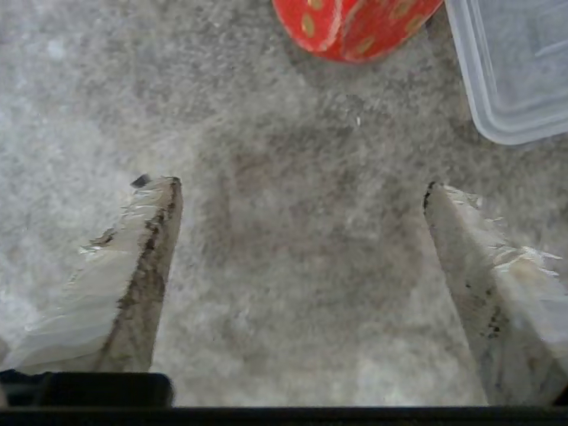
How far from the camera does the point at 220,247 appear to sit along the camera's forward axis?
9.22 inches

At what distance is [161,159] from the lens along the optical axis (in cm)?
22.5

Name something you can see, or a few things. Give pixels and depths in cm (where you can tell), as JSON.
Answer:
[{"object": "red die", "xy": [356, 26]}, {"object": "lid", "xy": [554, 65], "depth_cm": 14.7}]

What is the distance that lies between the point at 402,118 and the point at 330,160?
0.04 metres

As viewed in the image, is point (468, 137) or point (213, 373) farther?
point (213, 373)

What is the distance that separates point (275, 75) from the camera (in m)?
0.18

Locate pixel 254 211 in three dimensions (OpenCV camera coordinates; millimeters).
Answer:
(-18, -1, 217)

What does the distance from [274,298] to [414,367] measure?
0.09m

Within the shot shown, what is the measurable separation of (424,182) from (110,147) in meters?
0.18

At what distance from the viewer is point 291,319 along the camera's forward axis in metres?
0.24

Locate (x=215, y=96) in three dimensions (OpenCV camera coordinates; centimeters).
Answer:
(-3.7, -6.2, 19.9)

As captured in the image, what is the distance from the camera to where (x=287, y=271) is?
22.5 cm

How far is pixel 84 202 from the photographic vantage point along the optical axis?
10.16 inches

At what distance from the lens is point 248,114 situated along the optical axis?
7.74 inches

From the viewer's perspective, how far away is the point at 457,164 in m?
0.17

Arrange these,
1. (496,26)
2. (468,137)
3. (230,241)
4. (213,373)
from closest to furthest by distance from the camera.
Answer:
(496,26) < (468,137) < (230,241) < (213,373)

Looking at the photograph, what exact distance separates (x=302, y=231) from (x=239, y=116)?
0.07m
